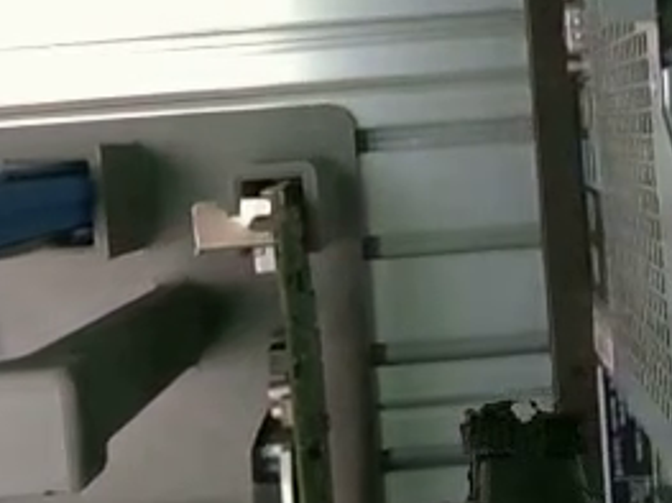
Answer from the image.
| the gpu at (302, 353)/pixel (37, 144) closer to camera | The gpu at (302, 353) |
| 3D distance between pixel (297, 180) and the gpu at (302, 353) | 5.7 cm |
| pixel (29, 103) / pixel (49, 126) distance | 1.4 cm |
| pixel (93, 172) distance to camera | 33.7 cm |
